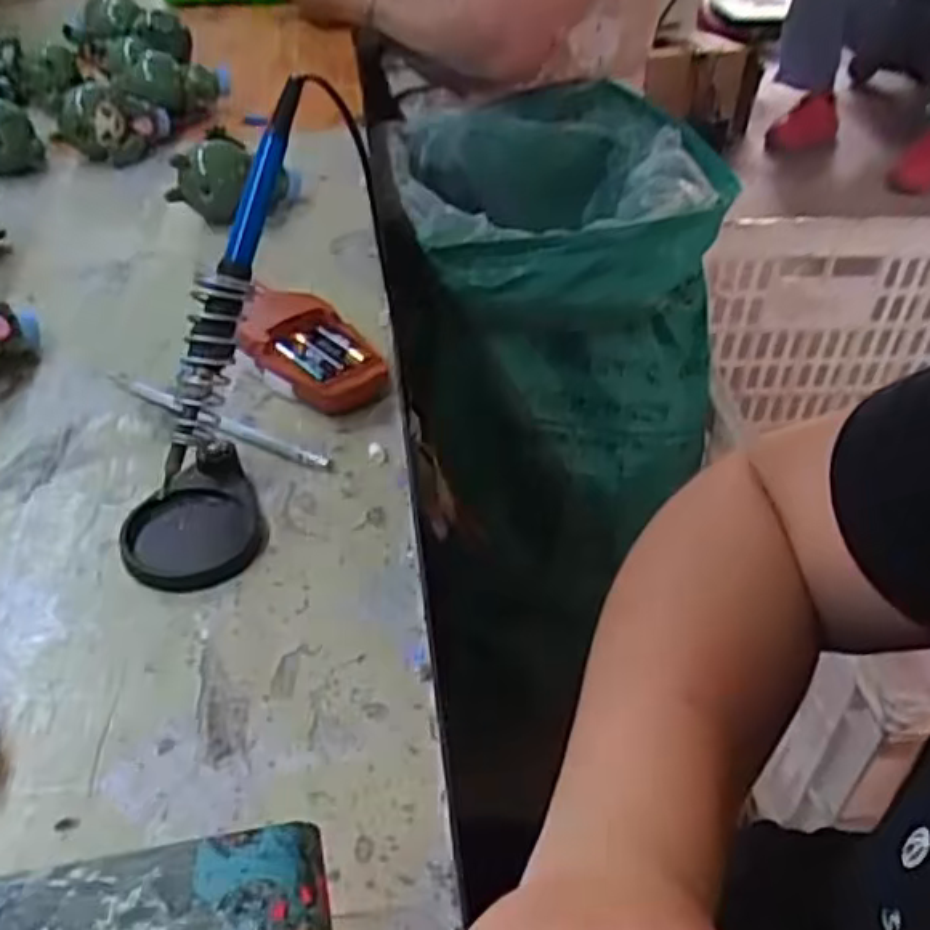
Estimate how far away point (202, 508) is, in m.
0.465
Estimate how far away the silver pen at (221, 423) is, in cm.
54.4
